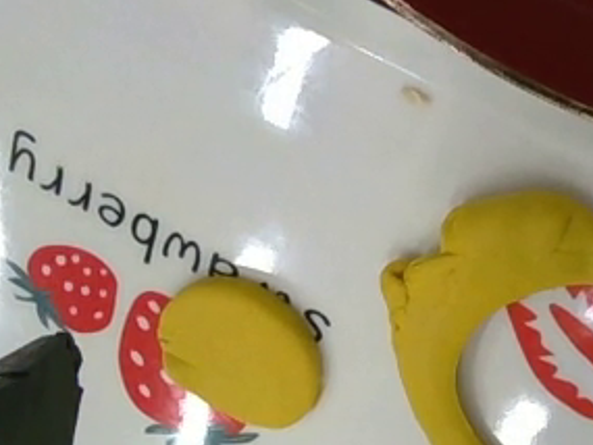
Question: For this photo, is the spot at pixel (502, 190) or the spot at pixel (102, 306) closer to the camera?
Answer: spot at pixel (502, 190)

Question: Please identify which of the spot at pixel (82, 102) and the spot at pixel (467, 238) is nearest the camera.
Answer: spot at pixel (467, 238)

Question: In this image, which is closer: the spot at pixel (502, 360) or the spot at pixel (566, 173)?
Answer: spot at pixel (566, 173)

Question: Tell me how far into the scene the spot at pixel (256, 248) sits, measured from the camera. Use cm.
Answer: 24.5

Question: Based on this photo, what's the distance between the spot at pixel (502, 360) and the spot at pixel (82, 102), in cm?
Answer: 13.1

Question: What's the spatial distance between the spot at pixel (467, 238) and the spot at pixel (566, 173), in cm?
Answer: 2.6

